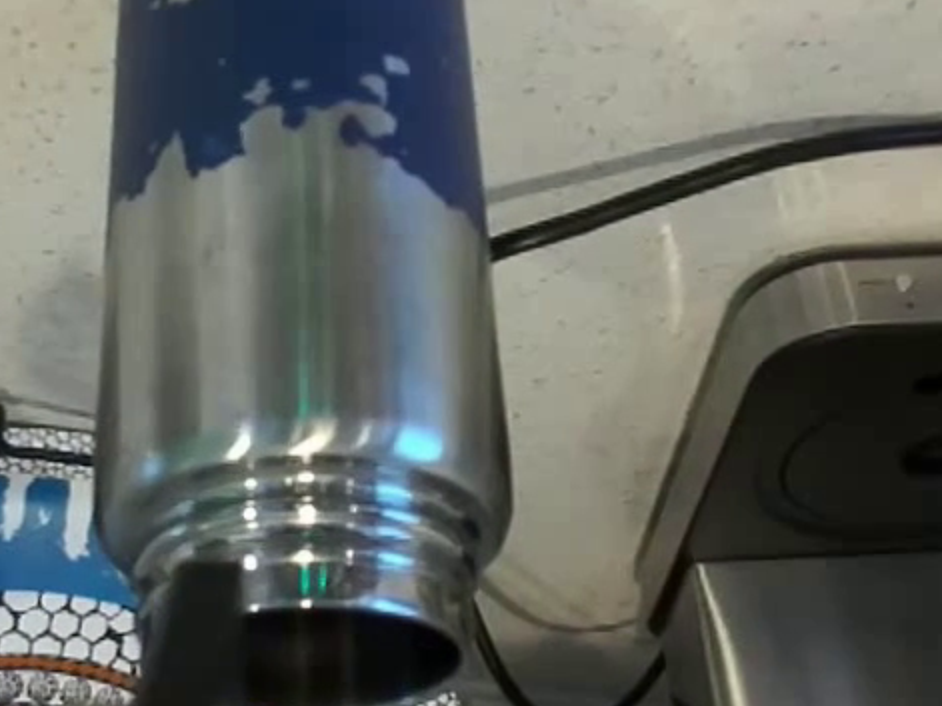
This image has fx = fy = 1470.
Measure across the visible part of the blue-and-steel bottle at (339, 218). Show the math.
Real span ≈ 6.8 cm
Endpoints: (107, 235), (484, 208)
Span in pixels = sqrt((484 - 107)^2 + (235 - 208)^2) = 378 px
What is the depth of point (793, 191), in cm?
46.0
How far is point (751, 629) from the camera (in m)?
0.605
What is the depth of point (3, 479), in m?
0.556
